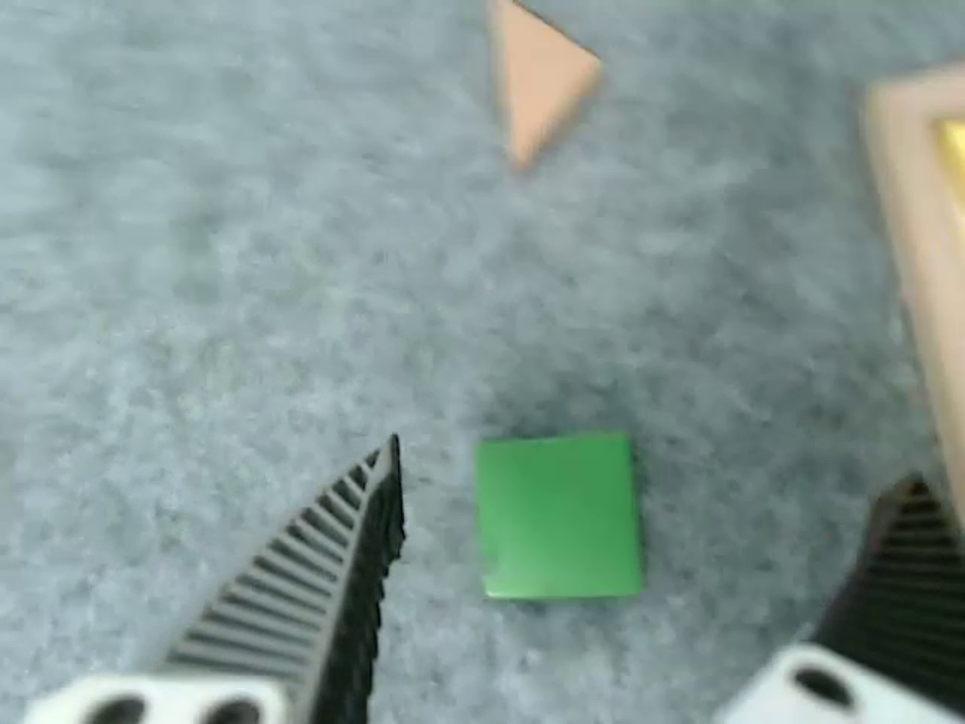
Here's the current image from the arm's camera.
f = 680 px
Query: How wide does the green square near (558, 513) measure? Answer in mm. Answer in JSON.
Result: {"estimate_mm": 36}
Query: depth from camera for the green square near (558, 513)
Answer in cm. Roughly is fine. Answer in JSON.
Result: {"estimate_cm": 15}
